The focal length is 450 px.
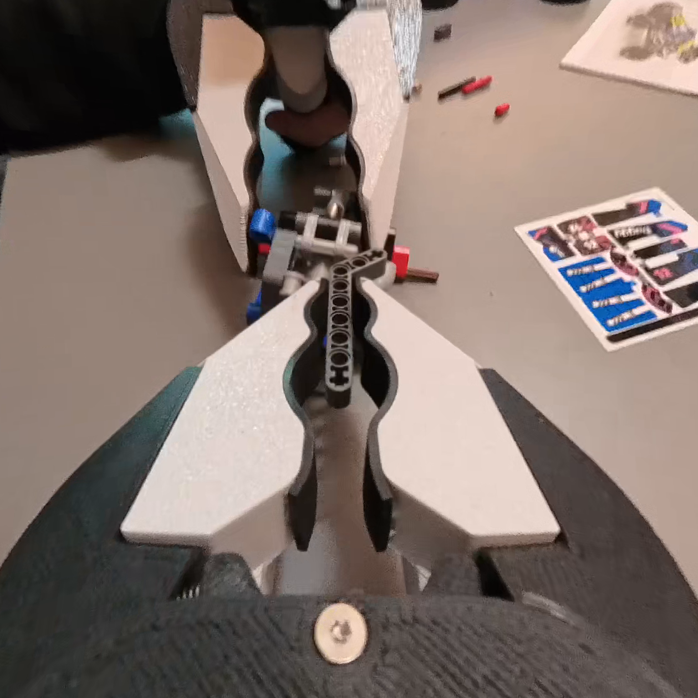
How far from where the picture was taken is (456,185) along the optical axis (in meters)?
0.25

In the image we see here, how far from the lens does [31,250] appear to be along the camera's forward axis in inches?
9.70

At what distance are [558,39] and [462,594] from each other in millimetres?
407

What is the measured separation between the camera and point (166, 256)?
23.7cm

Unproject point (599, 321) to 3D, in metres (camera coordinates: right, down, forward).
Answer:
(0.110, -0.013, 0.199)

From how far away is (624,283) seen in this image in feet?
0.69

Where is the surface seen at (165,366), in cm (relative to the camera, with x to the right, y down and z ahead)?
(-8.4, 0.7, 20.2)

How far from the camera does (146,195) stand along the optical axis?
265 mm

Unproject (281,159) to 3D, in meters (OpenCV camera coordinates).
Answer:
(-0.043, -0.121, 0.275)

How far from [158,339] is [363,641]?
18.7 centimetres

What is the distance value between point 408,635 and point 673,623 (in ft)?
0.11

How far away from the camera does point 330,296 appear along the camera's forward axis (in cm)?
13.5

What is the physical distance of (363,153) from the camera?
16.2 centimetres

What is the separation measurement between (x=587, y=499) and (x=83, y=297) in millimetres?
238

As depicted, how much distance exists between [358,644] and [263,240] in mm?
132

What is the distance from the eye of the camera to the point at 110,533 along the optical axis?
0.06 metres

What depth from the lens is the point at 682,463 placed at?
0.17 metres

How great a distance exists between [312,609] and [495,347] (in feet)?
0.53
